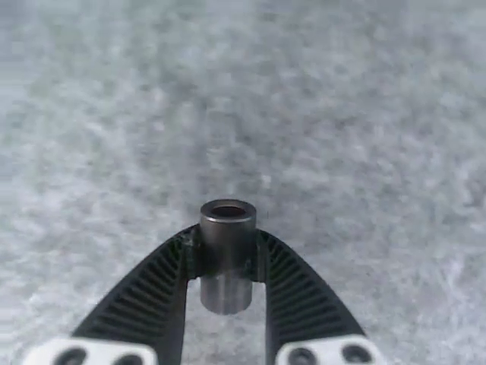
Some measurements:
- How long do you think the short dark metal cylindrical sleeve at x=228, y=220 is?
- around 1.5 in
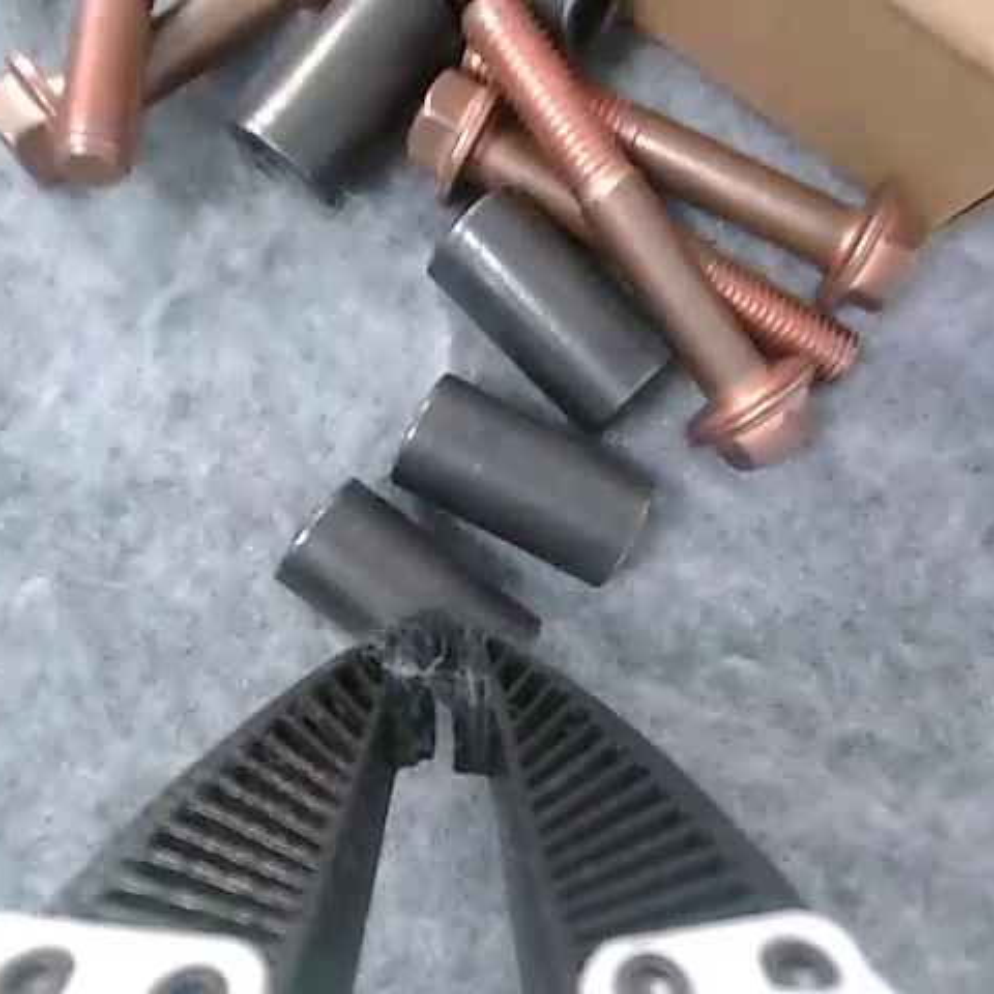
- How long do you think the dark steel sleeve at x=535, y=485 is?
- around 1.4 in
